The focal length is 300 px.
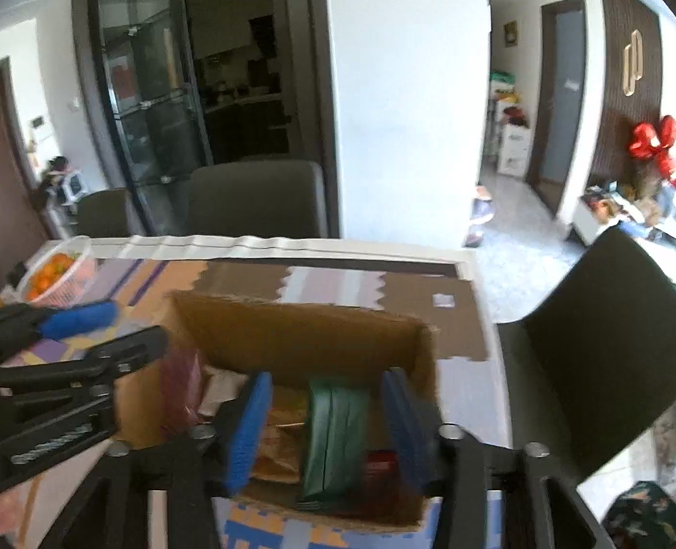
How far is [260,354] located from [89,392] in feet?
0.708

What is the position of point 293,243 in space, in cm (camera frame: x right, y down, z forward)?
(-8.7, -6.1, 57.5)

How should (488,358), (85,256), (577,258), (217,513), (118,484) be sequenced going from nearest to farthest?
(118,484)
(217,513)
(488,358)
(85,256)
(577,258)

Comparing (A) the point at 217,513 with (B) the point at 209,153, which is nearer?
(A) the point at 217,513

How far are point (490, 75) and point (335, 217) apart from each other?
10.512 ft

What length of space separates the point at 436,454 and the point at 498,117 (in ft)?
12.409

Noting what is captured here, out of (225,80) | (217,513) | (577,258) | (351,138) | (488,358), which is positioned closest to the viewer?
(217,513)

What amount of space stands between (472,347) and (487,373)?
4.5 cm

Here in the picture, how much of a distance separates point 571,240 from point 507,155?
1.385m

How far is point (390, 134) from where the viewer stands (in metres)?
1.111

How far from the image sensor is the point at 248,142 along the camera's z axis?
320.2 cm

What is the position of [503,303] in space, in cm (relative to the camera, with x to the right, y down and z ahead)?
(89.8, 14.4, 143.0)

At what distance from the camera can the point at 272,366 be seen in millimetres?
296

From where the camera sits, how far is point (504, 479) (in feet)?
0.194

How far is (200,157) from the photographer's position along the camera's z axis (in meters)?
1.419

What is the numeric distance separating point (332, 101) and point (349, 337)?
3.636ft

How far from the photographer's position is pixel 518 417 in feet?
1.608

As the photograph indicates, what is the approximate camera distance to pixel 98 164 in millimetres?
1400

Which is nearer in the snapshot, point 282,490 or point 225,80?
point 282,490

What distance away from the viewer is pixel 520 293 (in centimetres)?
148.2

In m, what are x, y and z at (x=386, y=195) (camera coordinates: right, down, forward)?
(0.219, -0.355, 1.293)

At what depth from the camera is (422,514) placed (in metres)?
0.112

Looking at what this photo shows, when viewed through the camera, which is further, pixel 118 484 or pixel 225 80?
pixel 225 80
